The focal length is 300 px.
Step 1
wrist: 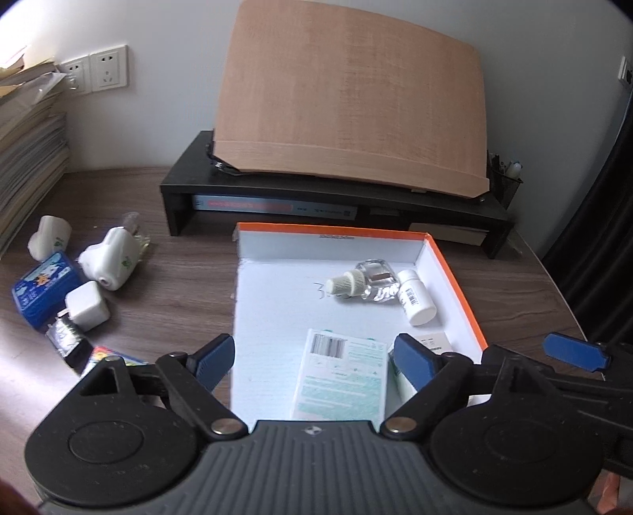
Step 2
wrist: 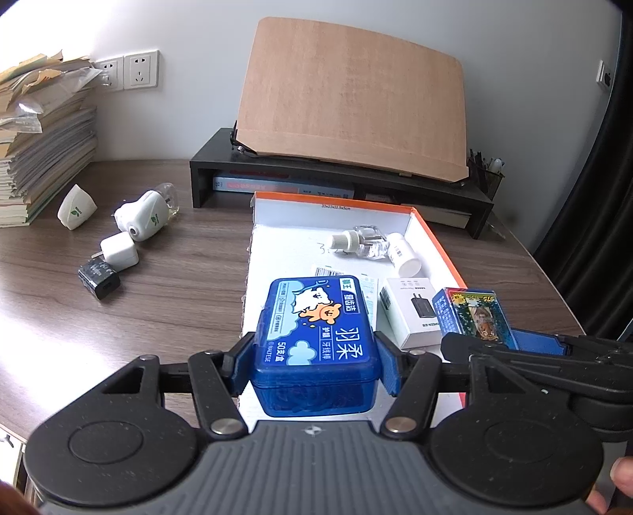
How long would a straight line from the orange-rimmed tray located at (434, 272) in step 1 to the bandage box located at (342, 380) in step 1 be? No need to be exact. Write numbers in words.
one hundred eighty-three millimetres
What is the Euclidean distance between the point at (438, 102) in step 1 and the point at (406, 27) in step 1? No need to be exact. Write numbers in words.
one hundred thirty-three millimetres
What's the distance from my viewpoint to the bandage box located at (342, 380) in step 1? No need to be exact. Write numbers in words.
two hundred fifteen millimetres
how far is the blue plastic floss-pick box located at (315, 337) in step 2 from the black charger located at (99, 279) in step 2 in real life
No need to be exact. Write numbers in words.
two hundred fifty-eight millimetres
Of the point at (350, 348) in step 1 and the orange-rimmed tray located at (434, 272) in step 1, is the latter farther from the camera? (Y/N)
Y
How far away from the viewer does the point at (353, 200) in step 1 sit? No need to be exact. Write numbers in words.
three hundred thirty-four millimetres
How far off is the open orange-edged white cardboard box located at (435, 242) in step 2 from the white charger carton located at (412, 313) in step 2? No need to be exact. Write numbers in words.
one hundred twenty millimetres
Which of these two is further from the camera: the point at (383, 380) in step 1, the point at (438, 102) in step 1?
the point at (438, 102) in step 1
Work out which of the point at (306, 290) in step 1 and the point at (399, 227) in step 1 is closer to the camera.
the point at (306, 290) in step 1
